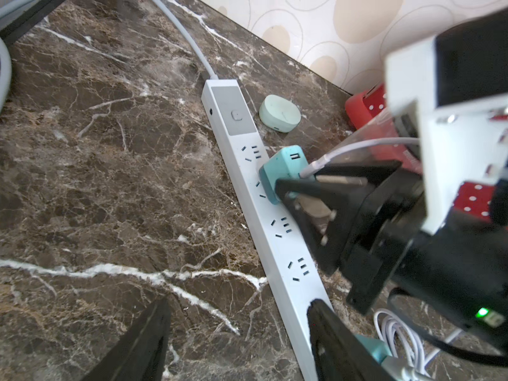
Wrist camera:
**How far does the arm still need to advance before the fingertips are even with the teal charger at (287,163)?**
12.3 cm or so.

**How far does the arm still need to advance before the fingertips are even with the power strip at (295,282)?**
8.5 cm or so.

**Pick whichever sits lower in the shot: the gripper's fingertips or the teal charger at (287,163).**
In the shot, the gripper's fingertips appear lower than the teal charger at (287,163).

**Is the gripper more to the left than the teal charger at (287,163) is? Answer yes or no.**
Yes.

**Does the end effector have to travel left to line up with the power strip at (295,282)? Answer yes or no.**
No.

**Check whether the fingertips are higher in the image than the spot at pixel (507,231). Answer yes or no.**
No.

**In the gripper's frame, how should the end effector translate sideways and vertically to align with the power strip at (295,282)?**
It's 5.7 cm right and 8.1 cm down in the gripper's frame.

